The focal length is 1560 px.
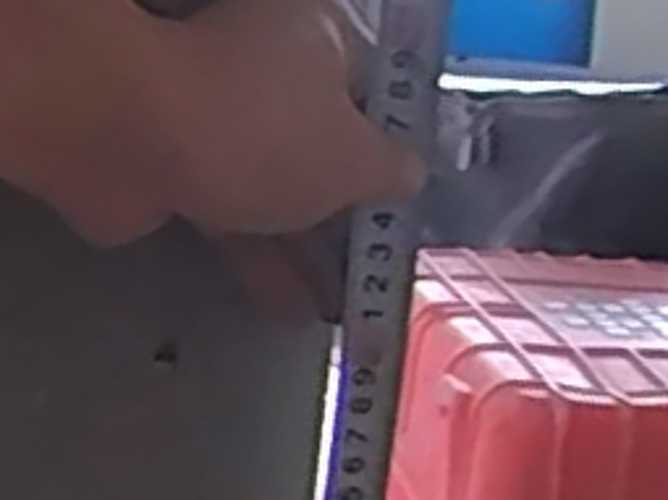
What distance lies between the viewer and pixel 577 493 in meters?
0.804

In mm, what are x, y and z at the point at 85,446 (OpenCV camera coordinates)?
(-81, 64, 504)

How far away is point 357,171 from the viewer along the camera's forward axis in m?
0.445

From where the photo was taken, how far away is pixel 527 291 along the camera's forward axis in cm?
100.5

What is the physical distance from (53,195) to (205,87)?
0.049 meters

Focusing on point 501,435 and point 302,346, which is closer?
point 302,346

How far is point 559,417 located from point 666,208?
52.6 centimetres

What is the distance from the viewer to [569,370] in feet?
2.825

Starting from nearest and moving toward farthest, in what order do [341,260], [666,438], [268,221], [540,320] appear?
[268,221] → [341,260] → [666,438] → [540,320]

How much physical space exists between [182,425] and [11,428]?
56mm

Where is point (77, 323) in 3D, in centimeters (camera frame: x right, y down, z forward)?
(-8.1, 2.3, 48.8)

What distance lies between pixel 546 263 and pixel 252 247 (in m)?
0.629

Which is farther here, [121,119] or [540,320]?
[540,320]

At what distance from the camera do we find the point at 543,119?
4.233 ft

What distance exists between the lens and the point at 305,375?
1.661ft

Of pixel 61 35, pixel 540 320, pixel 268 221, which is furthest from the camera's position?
pixel 540 320

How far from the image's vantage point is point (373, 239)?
1.631ft

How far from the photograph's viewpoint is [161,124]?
399 mm

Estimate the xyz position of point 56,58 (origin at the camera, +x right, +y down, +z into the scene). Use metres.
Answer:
(-0.068, -0.047, 0.383)

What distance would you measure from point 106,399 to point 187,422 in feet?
0.093

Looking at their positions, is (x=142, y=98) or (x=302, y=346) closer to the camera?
(x=142, y=98)

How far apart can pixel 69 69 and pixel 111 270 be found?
11.1 cm

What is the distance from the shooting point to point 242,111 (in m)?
0.410
